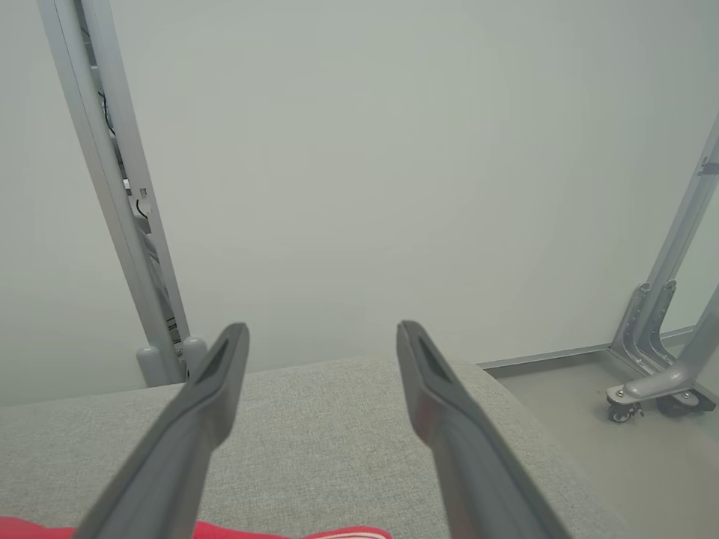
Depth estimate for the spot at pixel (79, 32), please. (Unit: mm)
401 mm.
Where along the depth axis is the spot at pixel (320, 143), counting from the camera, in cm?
52.6 cm.
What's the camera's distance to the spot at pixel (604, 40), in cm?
56.9 cm.
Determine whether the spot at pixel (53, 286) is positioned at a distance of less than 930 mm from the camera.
Yes.
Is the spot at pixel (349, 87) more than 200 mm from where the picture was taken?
Yes.
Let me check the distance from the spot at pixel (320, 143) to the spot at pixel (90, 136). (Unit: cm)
29.5 cm.
